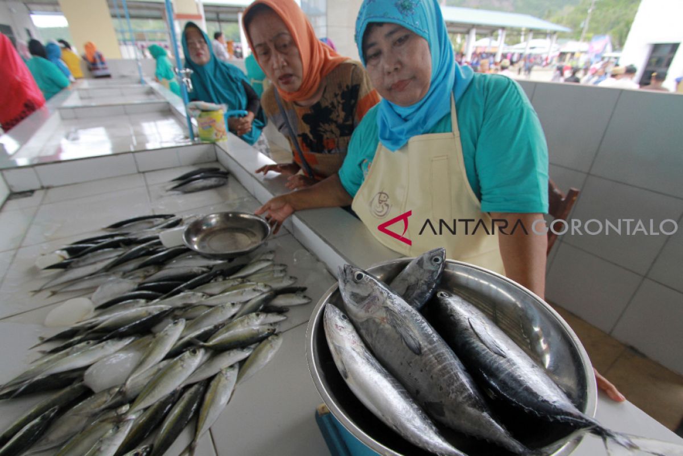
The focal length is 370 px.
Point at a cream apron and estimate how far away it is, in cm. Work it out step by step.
Location: (427, 198)
Edge pixels: (377, 150), (502, 272)
Size in pixels = √((502 - 377)² + (272 - 150)²) = 175 px
Actual size ≈ 41.2 cm
Distance = focal length · actual size / size in pixels = 370 · 41.2 / 175 = 87.1 cm
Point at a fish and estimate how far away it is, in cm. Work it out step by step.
Location: (508, 366)
Edge pixels: (430, 304), (635, 448)
Size in pixels = √((635 - 430)² + (448 - 304)²) = 251 px
Actual size ≈ 30.9 cm
Distance = focal length · actual size / size in pixels = 370 · 30.9 / 251 = 45.5 cm
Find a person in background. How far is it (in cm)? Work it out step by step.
Location: (223, 88)
Edge pixels: (184, 30), (268, 153)
Size in pixels = √((268 - 184)² + (153 - 30)²) = 149 px
Actual size ≈ 84.4 cm
Distance = focal length · actual size / size in pixels = 370 · 84.4 / 149 = 209.6 cm
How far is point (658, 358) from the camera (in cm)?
157.4
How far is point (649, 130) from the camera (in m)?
1.409
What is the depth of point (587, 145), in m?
1.618
